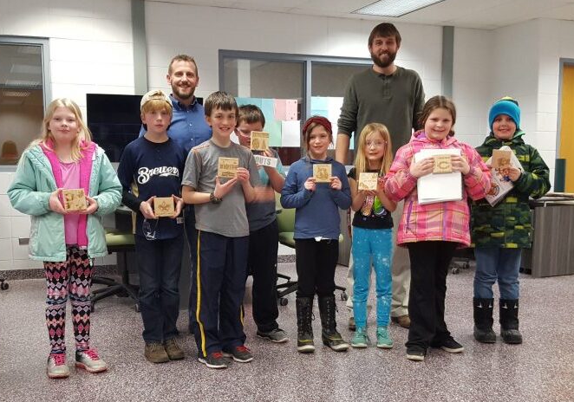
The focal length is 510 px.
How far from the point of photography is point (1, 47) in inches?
195

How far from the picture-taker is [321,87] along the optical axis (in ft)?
19.9

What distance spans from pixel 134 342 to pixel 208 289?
791mm

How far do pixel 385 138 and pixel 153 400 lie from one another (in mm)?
1725

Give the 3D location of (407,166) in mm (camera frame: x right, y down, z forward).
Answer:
(609, -174, 2585)

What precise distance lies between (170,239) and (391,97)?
1546mm

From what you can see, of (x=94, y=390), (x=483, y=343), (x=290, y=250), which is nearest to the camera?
(x=94, y=390)

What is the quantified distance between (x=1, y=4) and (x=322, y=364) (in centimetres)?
441

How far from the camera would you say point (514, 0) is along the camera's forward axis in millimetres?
5172

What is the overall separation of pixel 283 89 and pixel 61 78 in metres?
2.58

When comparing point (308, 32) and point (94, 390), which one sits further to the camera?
point (308, 32)

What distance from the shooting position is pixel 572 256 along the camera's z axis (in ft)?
16.2

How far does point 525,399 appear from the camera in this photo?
221cm

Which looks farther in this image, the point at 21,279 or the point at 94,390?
the point at 21,279

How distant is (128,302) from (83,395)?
171 centimetres

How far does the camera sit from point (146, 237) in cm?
251

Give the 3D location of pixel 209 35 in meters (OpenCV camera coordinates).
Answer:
(-0.82, -1.74, 5.36)

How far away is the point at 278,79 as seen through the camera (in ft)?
21.2

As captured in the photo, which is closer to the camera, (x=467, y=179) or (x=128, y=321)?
(x=467, y=179)

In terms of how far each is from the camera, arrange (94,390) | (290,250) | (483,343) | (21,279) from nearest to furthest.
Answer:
(94,390), (483,343), (21,279), (290,250)

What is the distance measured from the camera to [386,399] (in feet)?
7.19

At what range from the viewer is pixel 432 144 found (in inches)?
102

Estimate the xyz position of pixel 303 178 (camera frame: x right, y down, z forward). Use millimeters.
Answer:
(88, -120, 2657)
